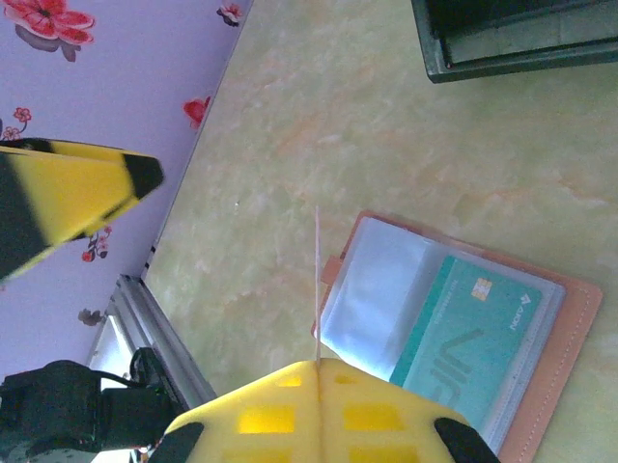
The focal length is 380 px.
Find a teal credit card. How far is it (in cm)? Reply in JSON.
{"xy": [466, 338], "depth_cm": 19.9}
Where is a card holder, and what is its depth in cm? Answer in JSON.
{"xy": [577, 298], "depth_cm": 17.5}
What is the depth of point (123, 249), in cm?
65.9
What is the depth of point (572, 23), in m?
0.17
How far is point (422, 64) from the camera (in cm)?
28.6
